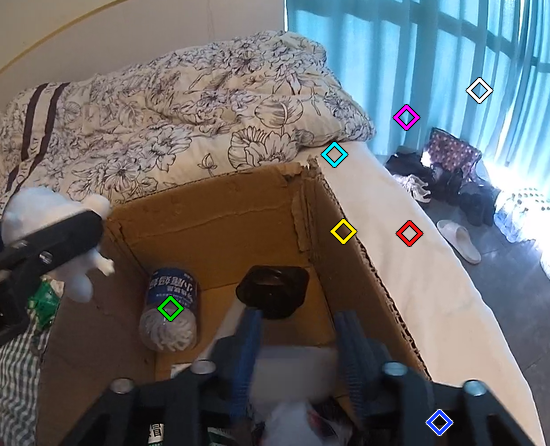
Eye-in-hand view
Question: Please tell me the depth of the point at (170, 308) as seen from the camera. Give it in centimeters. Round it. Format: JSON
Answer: {"value_cm": 26}

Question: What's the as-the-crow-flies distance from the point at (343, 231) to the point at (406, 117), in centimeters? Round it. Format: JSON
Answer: {"value_cm": 163}

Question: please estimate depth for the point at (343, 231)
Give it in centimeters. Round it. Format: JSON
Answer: {"value_cm": 18}

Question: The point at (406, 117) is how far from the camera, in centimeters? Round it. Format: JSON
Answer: {"value_cm": 147}

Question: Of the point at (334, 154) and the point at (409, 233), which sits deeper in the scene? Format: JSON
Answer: {"value": "point at (334, 154)"}

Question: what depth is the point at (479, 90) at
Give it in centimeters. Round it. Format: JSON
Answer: {"value_cm": 126}

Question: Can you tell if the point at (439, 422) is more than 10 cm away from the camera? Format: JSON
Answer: {"value": false}

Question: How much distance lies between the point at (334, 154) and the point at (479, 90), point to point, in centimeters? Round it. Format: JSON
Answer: {"value_cm": 155}

